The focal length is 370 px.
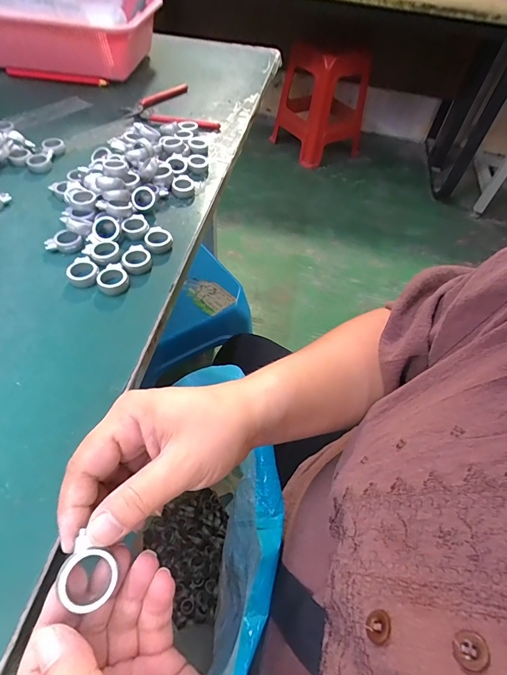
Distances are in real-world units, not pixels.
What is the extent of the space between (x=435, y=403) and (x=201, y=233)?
0.282 metres

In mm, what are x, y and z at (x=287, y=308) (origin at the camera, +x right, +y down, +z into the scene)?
(123, -105, 1309)

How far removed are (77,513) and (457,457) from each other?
191 millimetres

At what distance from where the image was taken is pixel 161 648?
0.600 feet

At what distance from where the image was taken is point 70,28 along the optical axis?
516 millimetres

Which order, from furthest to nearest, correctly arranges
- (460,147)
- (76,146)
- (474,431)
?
(460,147) → (76,146) → (474,431)

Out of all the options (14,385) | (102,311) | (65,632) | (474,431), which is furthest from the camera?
(102,311)

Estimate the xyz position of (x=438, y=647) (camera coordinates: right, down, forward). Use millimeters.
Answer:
(76, 128, 151)

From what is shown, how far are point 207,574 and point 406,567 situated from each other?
2.248 ft

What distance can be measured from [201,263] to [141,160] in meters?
0.291

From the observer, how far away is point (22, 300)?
1.010ft

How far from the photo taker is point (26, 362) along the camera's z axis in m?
0.274

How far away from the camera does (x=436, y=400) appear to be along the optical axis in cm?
21.7

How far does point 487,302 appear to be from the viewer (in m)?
0.224

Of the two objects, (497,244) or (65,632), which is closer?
(65,632)

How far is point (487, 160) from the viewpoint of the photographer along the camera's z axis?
192.4cm

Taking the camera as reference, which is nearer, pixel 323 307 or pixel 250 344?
pixel 250 344

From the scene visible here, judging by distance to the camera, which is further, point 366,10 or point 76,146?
point 366,10

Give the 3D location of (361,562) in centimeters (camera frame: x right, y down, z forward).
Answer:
(5.6, 11.7, 18.9)

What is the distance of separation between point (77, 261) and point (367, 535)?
31.2 centimetres

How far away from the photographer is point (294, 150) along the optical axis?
1836 mm

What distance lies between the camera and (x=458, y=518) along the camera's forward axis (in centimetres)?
17.0

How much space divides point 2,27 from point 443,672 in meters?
0.825
